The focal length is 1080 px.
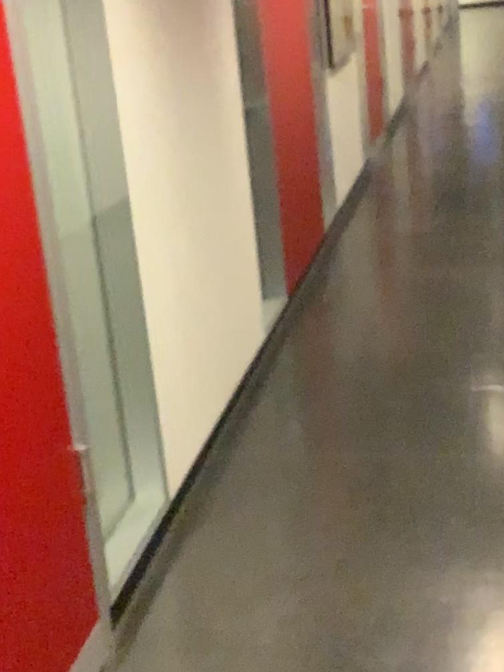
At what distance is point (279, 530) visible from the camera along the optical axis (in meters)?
2.83

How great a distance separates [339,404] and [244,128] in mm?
1059

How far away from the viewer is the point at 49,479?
2126 millimetres

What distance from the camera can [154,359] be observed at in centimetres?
277

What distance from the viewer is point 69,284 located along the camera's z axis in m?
2.54

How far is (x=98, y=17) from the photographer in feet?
8.07

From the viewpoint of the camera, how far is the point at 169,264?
9.65 feet

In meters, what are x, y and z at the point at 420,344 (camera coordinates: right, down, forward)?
(0.61, 0.03, 3.96)

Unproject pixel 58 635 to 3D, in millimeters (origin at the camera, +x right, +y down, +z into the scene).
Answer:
(-380, 586, 2167)

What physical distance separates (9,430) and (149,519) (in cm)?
86

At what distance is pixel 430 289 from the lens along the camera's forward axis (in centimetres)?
451

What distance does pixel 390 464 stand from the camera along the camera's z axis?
3.10 meters

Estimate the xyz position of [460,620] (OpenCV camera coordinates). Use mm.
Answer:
(446, 607, 2389)

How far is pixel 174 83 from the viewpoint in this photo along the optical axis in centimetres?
302
